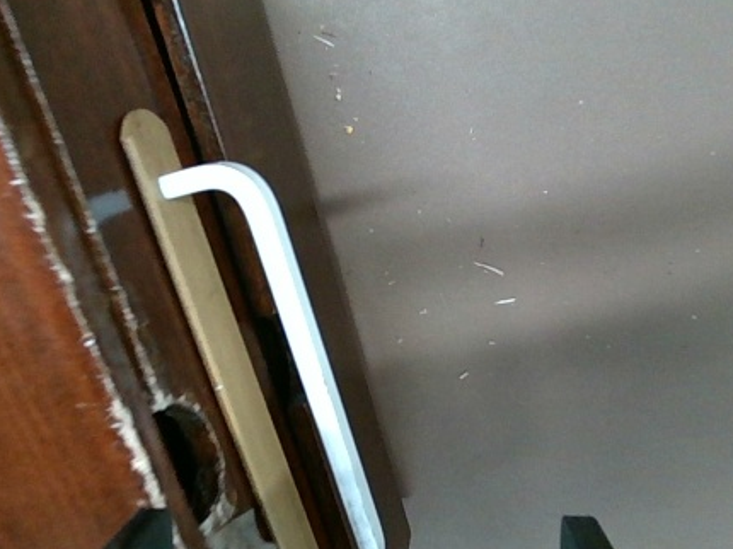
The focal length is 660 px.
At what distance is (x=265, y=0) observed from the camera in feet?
1.124

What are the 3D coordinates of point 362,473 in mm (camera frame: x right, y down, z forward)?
(-2, 72, 235)

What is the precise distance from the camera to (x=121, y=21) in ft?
0.711

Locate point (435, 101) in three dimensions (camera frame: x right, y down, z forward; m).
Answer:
(0.035, -0.088, 0.343)

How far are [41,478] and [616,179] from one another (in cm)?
29.0

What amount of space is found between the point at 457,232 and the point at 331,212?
70 millimetres

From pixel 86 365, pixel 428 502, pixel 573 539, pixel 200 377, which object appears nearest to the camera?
pixel 573 539

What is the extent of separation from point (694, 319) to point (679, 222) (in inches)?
2.17

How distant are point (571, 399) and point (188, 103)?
262 millimetres

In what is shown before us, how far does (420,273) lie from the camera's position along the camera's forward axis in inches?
14.50

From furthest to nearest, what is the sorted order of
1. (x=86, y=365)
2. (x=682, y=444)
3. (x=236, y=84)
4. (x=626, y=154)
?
(x=682, y=444) → (x=626, y=154) → (x=236, y=84) → (x=86, y=365)

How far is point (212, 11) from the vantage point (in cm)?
27.0

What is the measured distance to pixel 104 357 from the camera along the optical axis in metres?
0.169

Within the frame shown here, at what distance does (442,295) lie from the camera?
37.0cm

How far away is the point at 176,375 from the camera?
19.6 centimetres

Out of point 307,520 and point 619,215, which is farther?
point 619,215

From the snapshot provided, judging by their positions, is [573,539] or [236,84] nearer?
[573,539]

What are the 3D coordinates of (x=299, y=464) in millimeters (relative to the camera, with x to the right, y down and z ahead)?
(-27, 75, 258)

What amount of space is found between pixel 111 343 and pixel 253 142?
0.133 metres

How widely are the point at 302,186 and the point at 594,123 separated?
0.492ft

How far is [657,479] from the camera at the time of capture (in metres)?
0.380

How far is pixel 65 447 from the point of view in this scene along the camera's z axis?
177 millimetres

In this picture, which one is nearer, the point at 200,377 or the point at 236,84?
the point at 200,377
